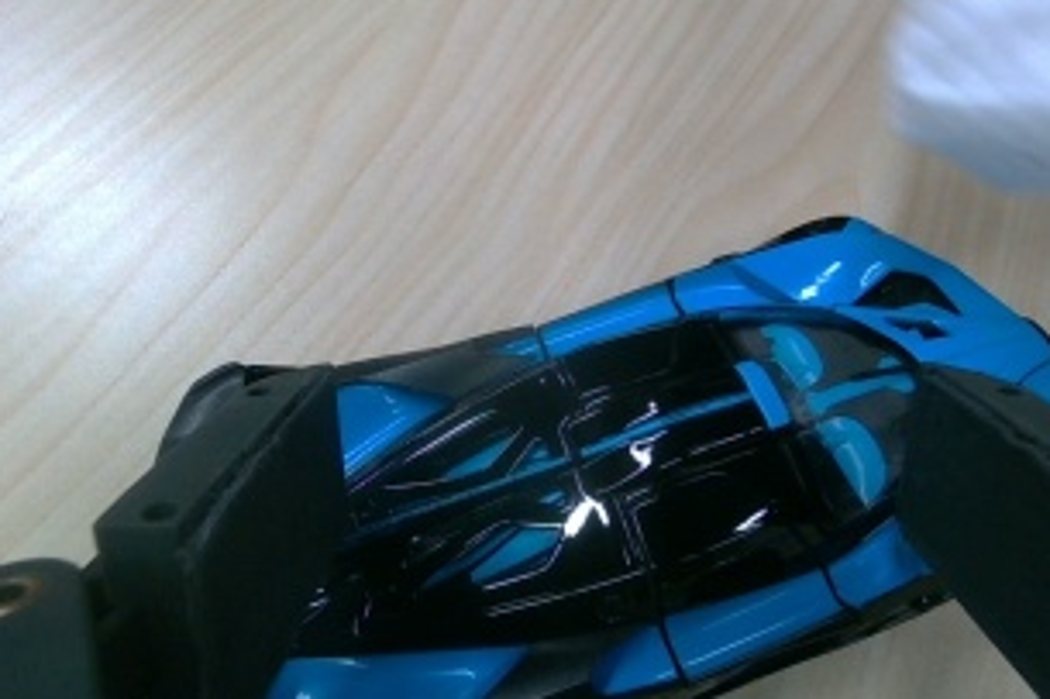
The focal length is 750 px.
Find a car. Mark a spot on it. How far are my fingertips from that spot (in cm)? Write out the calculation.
Where the fingertips would meet: pixel (615, 411), depth ≈ 11.4 cm
Car: pixel (624, 466), depth ≈ 10.6 cm
Forward = object depth - fingertip depth = 10.6 - 11.4 = -0.8 cm
Right of the fingertips ≈ 0.1 cm
Down from the fingertips ≈ 0.7 cm
Distance = √(forward² + right² + down²) = √((-0.8)² + 0.1² + 0.7²) = 1.1 cm
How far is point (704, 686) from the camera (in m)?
0.103
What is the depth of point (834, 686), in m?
0.120
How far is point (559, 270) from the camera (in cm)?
16.6
